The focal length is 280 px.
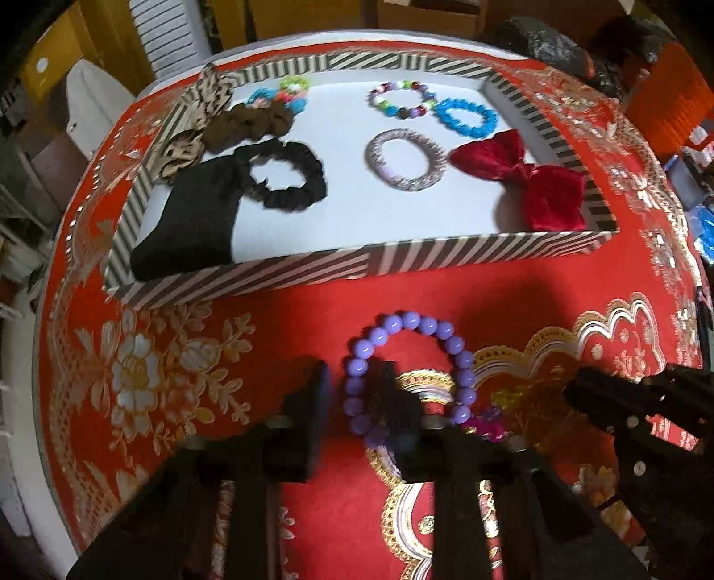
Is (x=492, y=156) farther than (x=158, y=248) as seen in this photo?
Yes

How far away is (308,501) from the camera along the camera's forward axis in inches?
4.19

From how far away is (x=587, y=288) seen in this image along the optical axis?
5.82 inches

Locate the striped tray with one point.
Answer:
[312, 270]

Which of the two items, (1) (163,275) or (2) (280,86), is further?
(2) (280,86)

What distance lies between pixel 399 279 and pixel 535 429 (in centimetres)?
11.8

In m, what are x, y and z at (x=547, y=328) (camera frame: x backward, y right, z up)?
(-0.138, 0.116, -0.017)

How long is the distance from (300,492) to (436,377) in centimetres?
9.0

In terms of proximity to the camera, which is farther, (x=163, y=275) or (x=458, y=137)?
(x=458, y=137)

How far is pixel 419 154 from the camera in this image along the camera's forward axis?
0.177 m

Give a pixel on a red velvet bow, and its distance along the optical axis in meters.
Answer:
(530, 178), 0.149 meters

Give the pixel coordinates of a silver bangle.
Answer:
(404, 161)

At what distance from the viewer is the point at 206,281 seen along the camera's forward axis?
0.115 m

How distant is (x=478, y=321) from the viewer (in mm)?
139

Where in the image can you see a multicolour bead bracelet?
(401, 101)

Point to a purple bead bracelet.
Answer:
(414, 357)

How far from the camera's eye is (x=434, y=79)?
0.212 m

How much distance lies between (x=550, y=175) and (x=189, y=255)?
0.227m

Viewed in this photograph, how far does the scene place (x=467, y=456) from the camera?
0.061m

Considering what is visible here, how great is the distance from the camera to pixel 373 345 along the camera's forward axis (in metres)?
0.130

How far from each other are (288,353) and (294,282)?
36 millimetres

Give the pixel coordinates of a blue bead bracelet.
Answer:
(467, 118)

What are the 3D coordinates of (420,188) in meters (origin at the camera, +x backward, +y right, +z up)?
(-0.165, 0.041, 0.072)
